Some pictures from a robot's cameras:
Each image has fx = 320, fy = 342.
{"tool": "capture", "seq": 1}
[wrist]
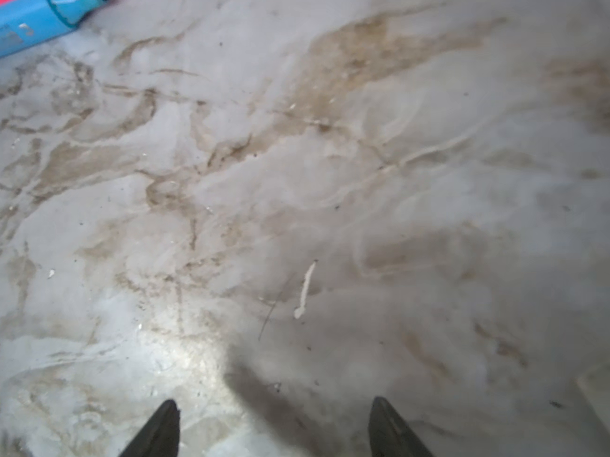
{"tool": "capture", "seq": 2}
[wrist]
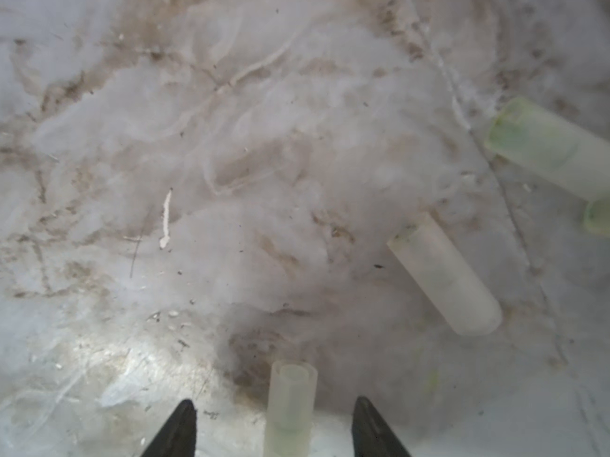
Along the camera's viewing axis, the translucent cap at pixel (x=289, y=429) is 105 mm out.
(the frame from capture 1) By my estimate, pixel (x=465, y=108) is 99 mm from the camera.
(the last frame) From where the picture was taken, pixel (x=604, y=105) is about 109 mm away.
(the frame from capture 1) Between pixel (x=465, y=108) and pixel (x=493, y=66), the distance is 13 mm.
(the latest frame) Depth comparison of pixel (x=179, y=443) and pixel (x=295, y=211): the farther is pixel (x=295, y=211).
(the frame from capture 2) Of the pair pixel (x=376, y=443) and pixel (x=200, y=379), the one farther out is pixel (x=200, y=379).
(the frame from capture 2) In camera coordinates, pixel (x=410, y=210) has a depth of 108 mm.
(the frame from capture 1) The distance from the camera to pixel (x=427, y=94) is 101 mm.
